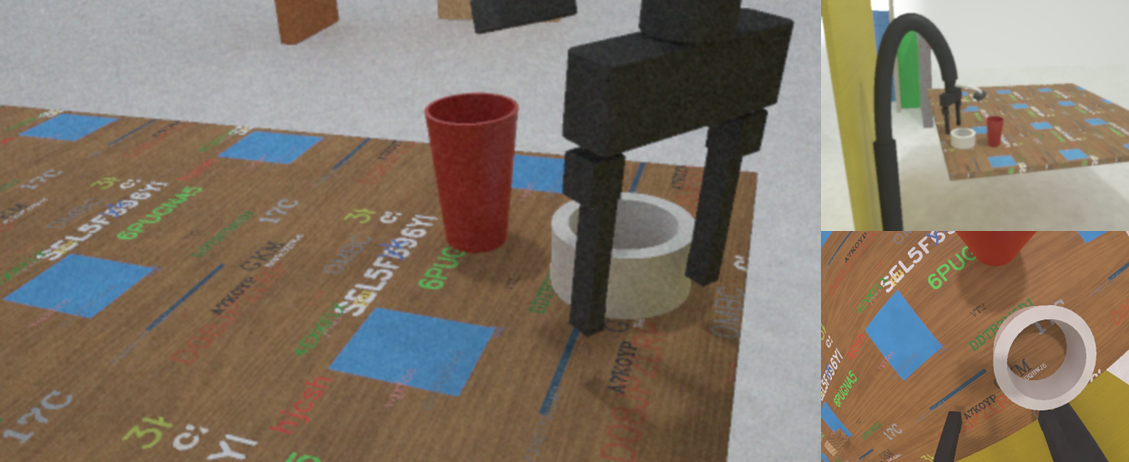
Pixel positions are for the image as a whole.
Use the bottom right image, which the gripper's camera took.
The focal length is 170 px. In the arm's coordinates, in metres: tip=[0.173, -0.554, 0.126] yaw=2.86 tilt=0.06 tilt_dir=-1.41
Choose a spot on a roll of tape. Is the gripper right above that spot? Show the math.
Roll of tape: at (1063, 377)
Going straight down, the gripper lands at: (999, 401)
Gap right in the image ≈ 0.069 m
Gap up in the image ≈ 0.041 m
Image right, in the arm's axes = (cos(yaw), sin(yaw)) = (cos(2.86), sin(2.86)) = (-0.961, 0.278)
Image up, in the arm's axes = (-sin(yaw), cos(yaw)) = (-0.278, -0.961)
Move = gap right × image right + gap up × image up = 0.069 × (-0.961, 0.278) + 0.041 × (-0.278, -0.961) = (-0.078, -0.020) m
New position = tip + move = (0.173, -0.554) + (-0.078, -0.020) = (0.095, -0.574) m
Distance to move = √((-0.078)² + (-0.020)²) = 0.081 m
Lined up (within 0.02 m)? 0.081 ≥ 0.02, so no
